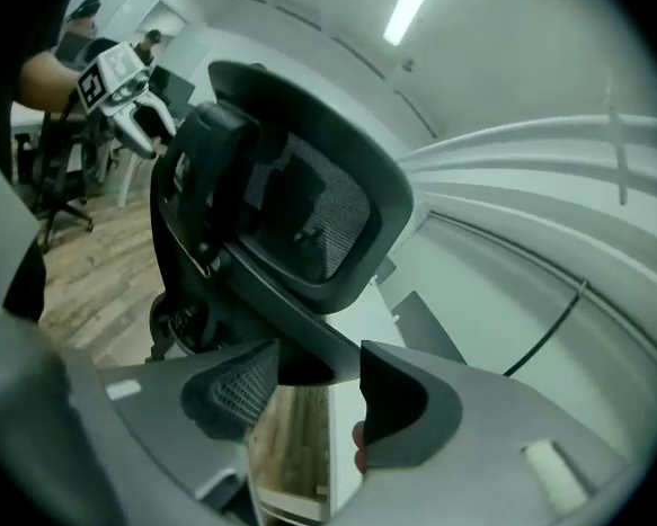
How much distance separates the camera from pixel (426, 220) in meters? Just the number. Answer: 1.89
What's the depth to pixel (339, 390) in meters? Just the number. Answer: 0.42
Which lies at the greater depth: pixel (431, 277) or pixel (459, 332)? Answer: pixel (431, 277)
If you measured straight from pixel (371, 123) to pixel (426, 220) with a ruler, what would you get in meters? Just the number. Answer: 1.71
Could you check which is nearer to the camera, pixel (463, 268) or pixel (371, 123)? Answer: pixel (463, 268)
